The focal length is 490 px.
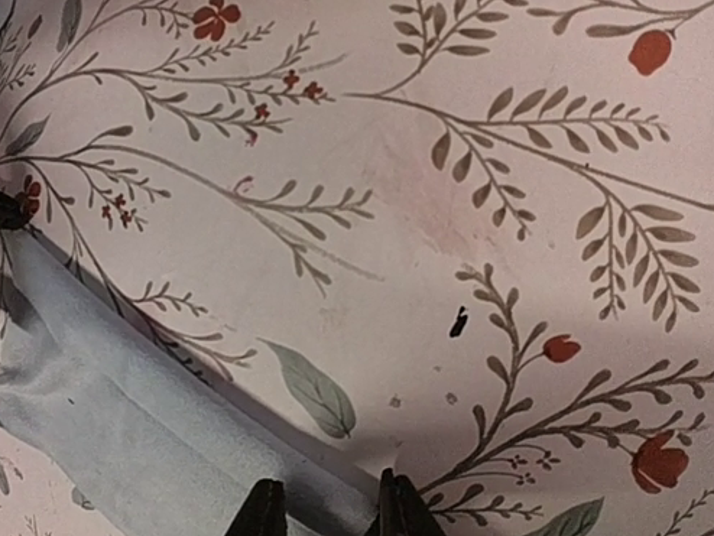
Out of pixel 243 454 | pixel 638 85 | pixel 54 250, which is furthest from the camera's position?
pixel 54 250

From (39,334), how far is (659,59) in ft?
0.59

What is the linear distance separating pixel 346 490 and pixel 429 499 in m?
0.02

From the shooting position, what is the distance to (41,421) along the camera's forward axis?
0.450ft

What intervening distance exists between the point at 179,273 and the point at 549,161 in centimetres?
8.7

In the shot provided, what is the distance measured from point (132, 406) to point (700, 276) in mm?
135

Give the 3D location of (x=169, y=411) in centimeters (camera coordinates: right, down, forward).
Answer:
(-4.6, 3.6, 11.3)

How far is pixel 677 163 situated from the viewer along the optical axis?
78mm

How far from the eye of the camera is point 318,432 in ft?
0.34

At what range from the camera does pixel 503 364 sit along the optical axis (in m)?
0.09

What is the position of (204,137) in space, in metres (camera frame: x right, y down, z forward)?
(-0.037, -0.031, 0.112)

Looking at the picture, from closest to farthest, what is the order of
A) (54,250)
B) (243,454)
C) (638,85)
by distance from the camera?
1. (638,85)
2. (243,454)
3. (54,250)

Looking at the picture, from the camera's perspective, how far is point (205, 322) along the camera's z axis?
0.11 m

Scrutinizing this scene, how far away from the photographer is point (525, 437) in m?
0.09

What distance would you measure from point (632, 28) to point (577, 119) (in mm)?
24

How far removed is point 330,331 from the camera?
0.335 ft

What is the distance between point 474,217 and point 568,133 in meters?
0.03

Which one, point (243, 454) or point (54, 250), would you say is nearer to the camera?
point (243, 454)

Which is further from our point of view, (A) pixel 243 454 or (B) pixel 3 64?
(B) pixel 3 64

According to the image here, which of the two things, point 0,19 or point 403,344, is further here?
point 0,19

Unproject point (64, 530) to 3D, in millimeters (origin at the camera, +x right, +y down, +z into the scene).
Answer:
(-103, 96, 138)

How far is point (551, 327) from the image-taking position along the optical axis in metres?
0.09

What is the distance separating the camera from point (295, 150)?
0.10 metres
